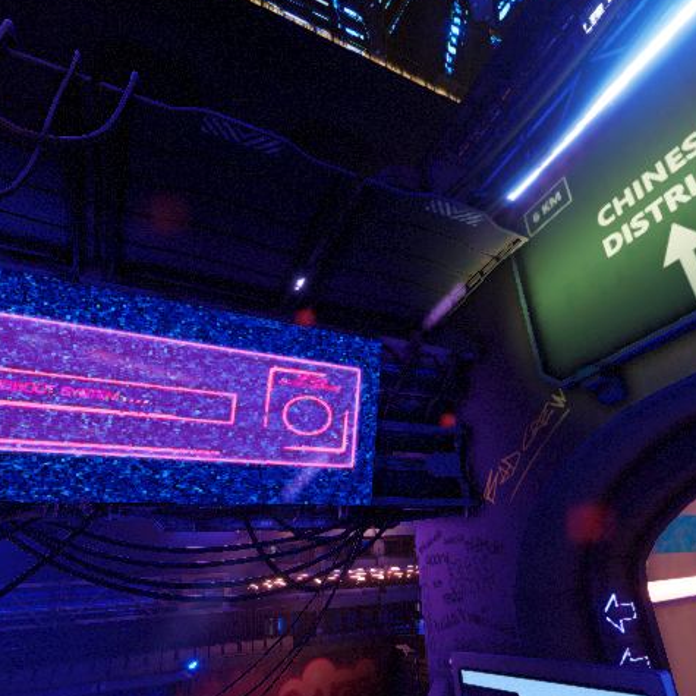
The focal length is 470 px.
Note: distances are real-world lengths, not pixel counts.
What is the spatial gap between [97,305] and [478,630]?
12.7 m

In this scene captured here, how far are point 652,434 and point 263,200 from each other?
10391 mm

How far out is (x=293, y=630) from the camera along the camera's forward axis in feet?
102

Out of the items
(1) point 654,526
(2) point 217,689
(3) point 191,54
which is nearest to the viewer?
(1) point 654,526

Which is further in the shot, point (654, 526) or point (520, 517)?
point (654, 526)

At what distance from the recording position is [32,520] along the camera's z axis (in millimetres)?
9498

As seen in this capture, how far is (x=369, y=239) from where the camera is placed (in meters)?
10.5

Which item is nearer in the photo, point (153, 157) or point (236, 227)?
point (153, 157)

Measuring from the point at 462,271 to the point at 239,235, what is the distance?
208 inches

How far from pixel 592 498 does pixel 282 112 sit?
6986 cm

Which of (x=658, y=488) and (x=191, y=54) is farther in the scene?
(x=191, y=54)

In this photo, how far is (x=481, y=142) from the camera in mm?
43046

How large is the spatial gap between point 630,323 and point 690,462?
13.9 feet

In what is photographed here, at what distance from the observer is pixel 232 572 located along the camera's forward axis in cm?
3384

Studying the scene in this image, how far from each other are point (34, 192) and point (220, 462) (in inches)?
244

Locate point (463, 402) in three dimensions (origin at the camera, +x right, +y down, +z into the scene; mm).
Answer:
(3819, 1797, 14939)

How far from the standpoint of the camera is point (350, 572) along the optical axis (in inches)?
1284

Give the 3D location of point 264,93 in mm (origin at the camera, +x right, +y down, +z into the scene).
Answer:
(-10911, -34235, 66965)

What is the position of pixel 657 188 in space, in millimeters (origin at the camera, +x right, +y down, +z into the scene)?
(6298, -3226, 9229)

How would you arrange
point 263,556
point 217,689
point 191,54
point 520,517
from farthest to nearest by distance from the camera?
point 191,54 > point 217,689 > point 520,517 > point 263,556

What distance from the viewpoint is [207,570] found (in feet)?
109

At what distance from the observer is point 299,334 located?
1182cm

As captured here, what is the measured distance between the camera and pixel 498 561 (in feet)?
40.2
